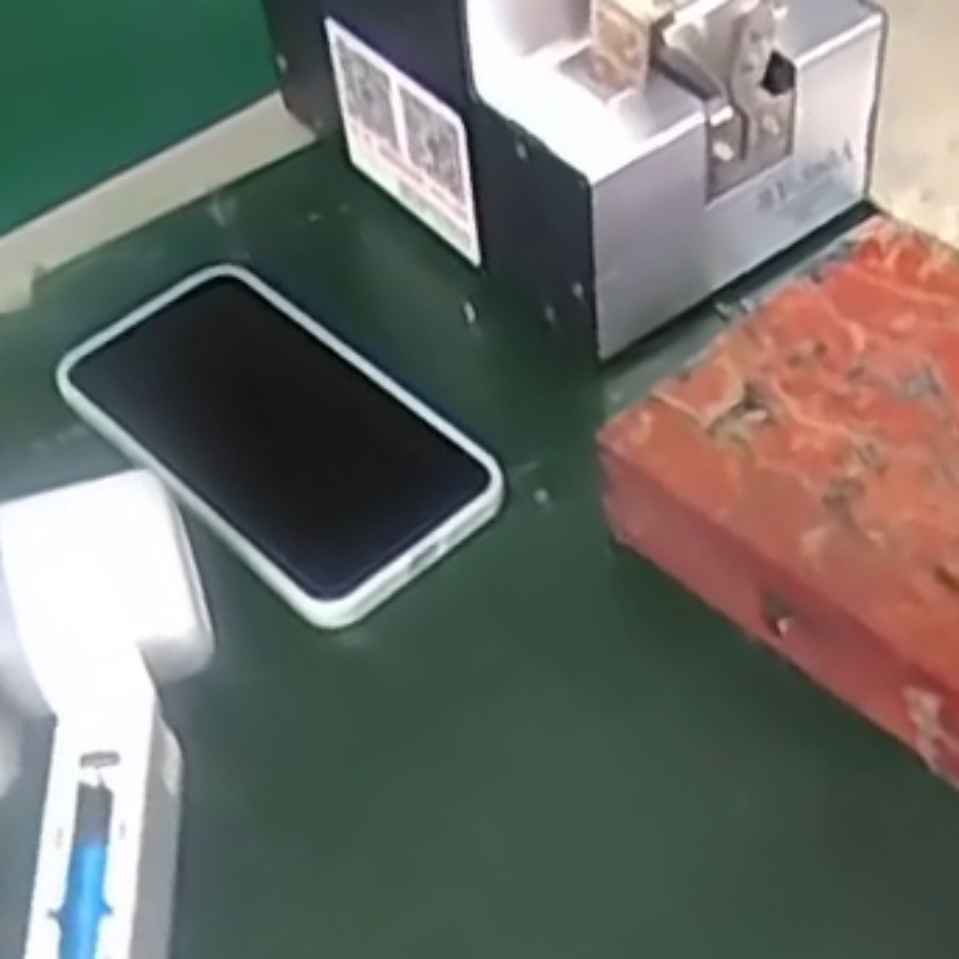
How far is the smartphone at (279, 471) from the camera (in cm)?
51.8
